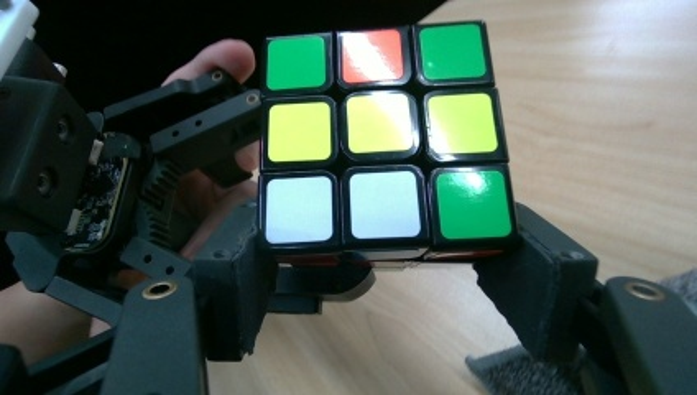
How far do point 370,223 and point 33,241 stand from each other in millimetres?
132

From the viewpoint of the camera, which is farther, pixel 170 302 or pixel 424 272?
pixel 424 272

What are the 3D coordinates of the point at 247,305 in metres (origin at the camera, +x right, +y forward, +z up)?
(-0.021, 0.075, -0.022)

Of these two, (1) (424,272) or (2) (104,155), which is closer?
(2) (104,155)

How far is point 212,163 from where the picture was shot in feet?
0.54

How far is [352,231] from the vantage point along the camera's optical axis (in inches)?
3.07

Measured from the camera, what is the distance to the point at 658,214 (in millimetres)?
195

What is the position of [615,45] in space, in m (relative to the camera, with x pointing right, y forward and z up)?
(0.240, 0.316, 0.137)

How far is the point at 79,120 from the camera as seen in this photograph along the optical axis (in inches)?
4.84

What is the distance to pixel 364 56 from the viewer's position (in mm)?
89

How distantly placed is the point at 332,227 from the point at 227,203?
0.383 ft

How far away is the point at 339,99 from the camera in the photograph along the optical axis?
0.09m

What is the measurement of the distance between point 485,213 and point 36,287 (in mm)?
151

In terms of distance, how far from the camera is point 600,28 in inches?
13.50

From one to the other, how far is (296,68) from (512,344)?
16.9 centimetres

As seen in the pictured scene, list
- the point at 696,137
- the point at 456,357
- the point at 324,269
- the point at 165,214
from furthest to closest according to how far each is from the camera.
1. the point at 696,137
2. the point at 456,357
3. the point at 165,214
4. the point at 324,269

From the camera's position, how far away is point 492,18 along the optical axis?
464 mm

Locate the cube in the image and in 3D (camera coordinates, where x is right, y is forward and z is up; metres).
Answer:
(382, 135), at (0.008, 0.084, 0.015)
